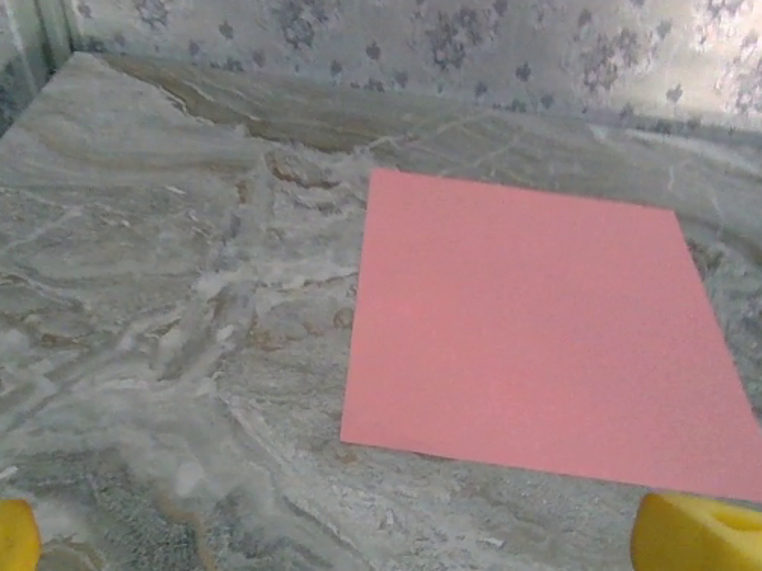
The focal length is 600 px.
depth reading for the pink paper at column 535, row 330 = 30.9 cm
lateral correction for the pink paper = right
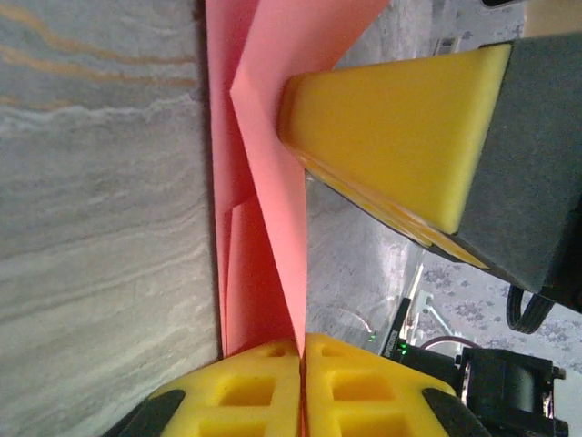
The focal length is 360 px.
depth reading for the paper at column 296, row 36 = 7.8 cm
